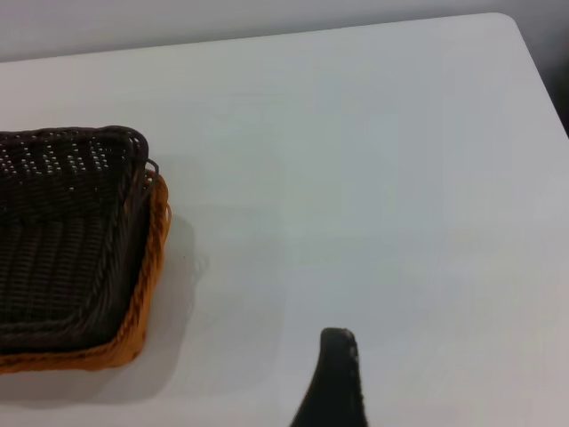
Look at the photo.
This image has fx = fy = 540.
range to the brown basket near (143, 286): 431 mm.
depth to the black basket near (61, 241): 549 mm.
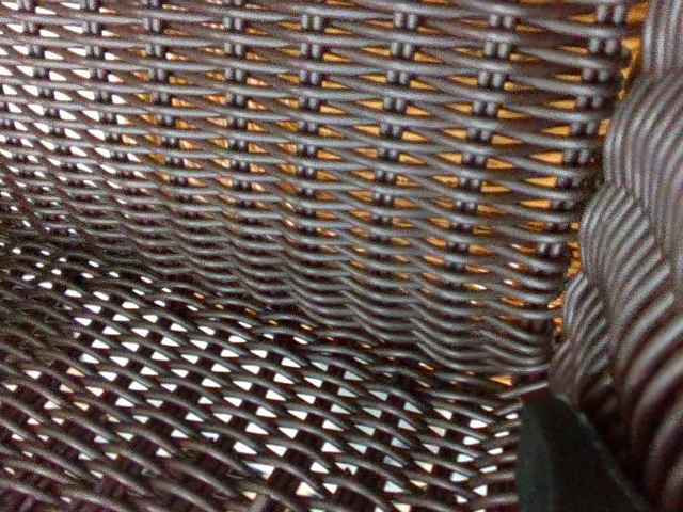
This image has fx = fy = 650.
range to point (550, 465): 96 mm.
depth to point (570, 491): 90 mm.
